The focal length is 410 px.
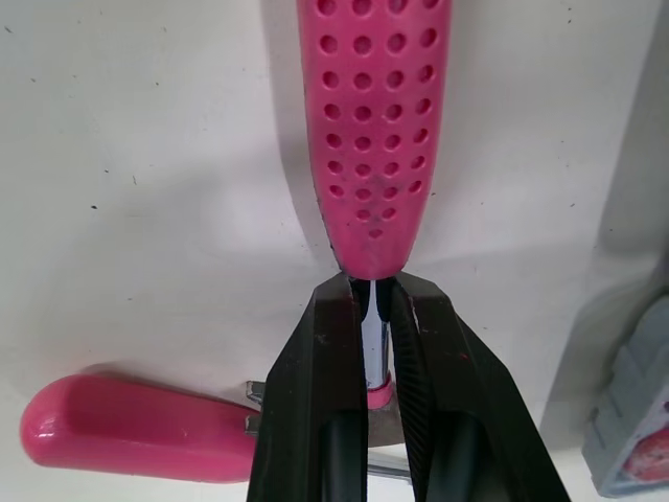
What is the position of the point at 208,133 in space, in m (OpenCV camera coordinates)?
(-0.024, -0.023, 0.078)

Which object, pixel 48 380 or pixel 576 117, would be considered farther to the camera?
pixel 48 380

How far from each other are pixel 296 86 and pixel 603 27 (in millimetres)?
54

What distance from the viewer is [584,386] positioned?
0.137 meters

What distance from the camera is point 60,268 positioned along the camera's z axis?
0.092 m

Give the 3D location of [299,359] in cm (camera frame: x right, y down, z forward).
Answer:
(-0.5, 1.8, 6.7)

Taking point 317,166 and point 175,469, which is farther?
point 175,469

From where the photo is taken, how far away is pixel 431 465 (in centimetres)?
6.5

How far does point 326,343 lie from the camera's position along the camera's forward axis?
68mm

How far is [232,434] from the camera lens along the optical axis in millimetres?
123

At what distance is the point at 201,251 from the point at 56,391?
5.4 centimetres

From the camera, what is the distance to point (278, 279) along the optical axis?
0.331ft

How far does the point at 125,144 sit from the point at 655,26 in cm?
9.8

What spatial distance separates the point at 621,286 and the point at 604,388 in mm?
54

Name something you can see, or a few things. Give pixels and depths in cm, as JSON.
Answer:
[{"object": "hammer", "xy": [375, 126], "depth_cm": 6.5}, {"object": "pink-handled screwdriver", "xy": [127, 429], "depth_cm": 10.7}]

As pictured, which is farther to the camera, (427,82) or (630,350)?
(630,350)

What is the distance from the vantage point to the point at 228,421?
0.123m

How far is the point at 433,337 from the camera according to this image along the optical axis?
7.0 cm
